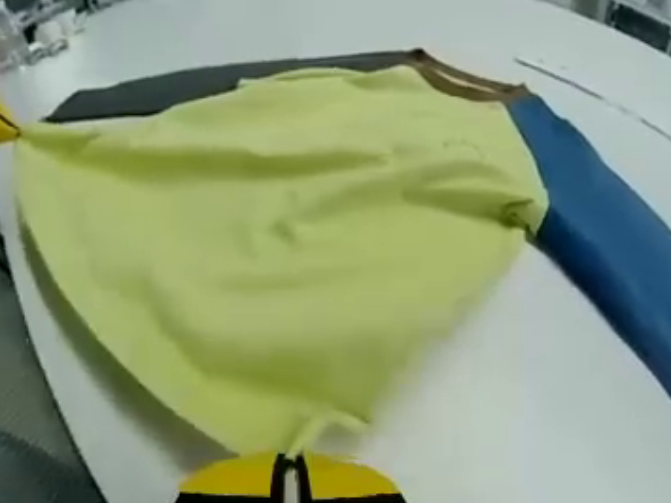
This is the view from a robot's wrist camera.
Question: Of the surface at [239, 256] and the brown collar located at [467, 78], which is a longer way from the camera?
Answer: the brown collar located at [467, 78]

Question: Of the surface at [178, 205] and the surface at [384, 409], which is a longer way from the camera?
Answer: the surface at [178, 205]

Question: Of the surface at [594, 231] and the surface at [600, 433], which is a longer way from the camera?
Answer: the surface at [594, 231]

